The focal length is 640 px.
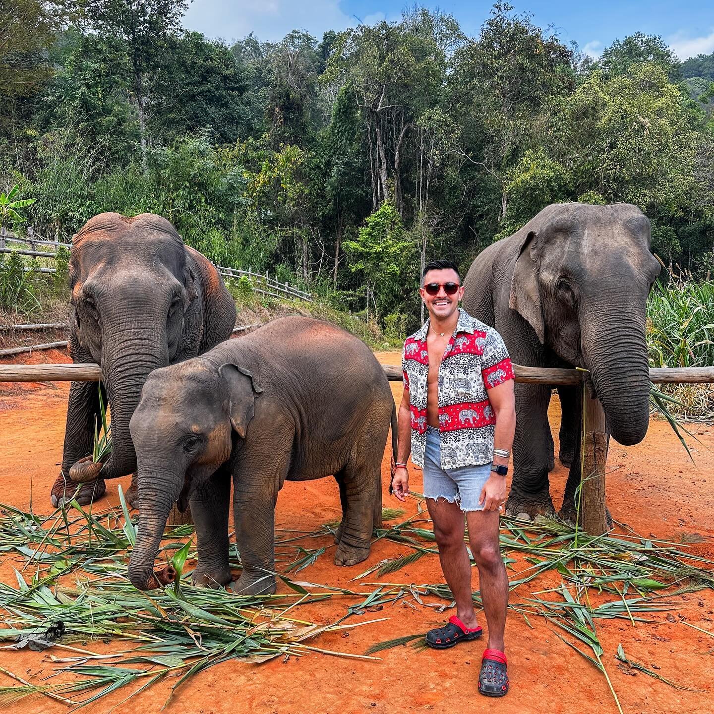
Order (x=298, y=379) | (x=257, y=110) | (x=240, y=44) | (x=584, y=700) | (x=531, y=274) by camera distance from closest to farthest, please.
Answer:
(x=584, y=700), (x=298, y=379), (x=531, y=274), (x=257, y=110), (x=240, y=44)

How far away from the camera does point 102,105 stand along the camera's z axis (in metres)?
30.6

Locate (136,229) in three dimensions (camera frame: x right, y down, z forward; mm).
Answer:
(-1955, -1132, 5648)

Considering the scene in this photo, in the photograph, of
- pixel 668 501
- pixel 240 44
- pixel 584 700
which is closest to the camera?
pixel 584 700

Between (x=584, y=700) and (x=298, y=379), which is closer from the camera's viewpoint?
(x=584, y=700)

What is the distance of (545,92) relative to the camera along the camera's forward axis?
28500 mm

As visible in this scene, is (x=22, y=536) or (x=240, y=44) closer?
(x=22, y=536)

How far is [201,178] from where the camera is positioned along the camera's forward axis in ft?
93.6

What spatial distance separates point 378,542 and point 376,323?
2415 cm

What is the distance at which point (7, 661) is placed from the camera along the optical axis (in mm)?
3607

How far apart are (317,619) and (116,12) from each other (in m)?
35.1

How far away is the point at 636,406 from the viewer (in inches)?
183

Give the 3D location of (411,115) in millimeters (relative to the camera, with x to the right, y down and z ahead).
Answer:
(2766, -12312, 32438)

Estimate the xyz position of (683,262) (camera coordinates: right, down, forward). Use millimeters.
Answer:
(14332, -4146, 27953)

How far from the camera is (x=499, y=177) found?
97.9ft

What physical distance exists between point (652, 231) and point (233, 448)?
2613 centimetres

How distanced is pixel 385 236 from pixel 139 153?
12462mm

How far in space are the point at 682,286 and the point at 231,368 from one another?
47.5 feet

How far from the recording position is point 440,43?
114ft

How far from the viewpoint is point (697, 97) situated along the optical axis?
193 feet

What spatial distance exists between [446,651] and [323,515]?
2.82 m

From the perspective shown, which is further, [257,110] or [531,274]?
[257,110]

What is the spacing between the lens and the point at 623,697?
3305 millimetres
